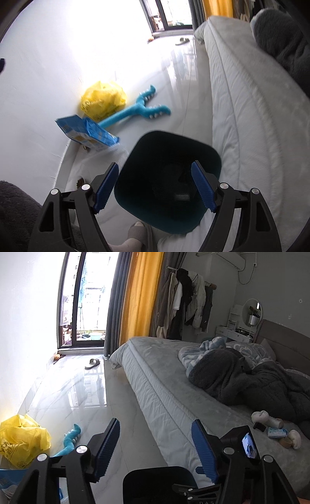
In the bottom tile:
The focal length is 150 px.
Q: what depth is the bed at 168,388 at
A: 577 millimeters
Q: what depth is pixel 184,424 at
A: 443 millimeters
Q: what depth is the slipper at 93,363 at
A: 1635 millimeters
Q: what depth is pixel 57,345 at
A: 1757 millimeters
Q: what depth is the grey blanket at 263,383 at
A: 533 millimeters
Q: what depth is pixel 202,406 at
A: 459 millimeters
